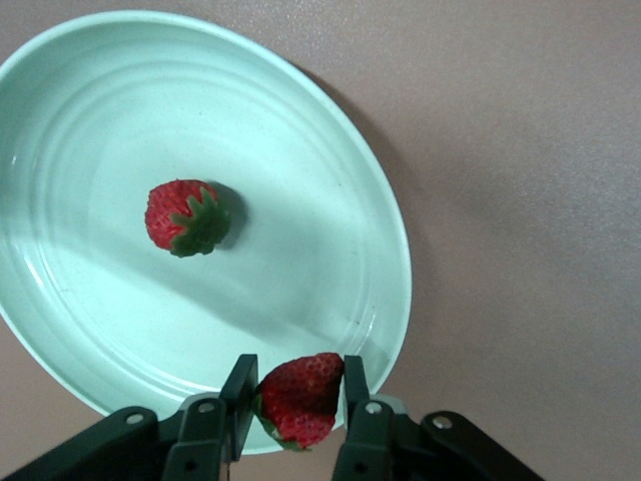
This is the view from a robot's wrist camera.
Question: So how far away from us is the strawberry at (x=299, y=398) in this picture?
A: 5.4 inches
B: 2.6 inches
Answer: A

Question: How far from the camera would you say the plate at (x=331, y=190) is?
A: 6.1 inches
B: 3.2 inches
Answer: A

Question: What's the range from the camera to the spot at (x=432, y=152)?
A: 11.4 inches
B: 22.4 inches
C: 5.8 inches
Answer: C

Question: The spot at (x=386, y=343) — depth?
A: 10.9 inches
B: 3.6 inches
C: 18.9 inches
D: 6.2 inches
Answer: D

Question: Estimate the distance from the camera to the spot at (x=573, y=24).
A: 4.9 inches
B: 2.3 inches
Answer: A

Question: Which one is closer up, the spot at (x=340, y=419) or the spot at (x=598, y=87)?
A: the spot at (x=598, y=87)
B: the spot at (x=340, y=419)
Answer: A

